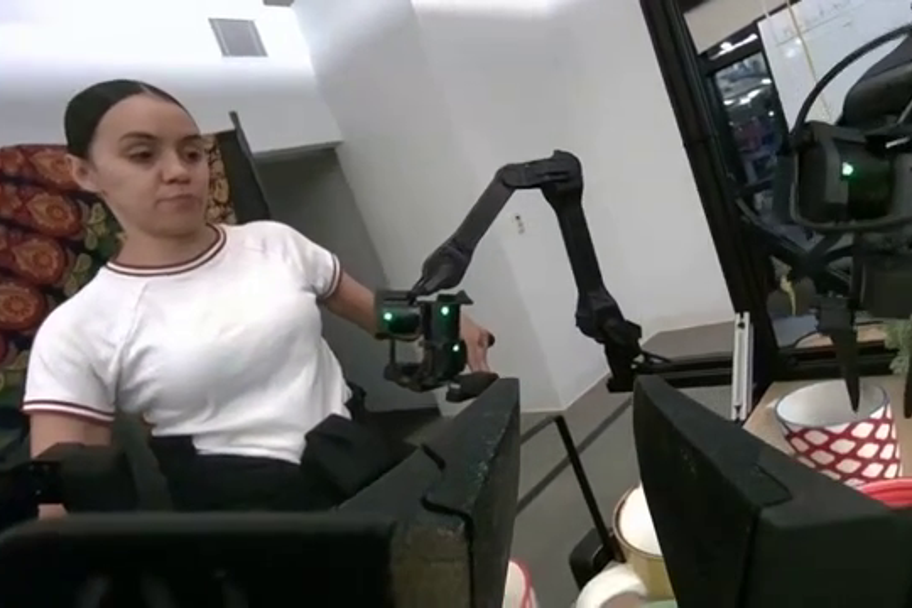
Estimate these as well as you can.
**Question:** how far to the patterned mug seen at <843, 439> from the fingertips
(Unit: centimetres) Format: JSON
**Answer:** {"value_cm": 39.5}

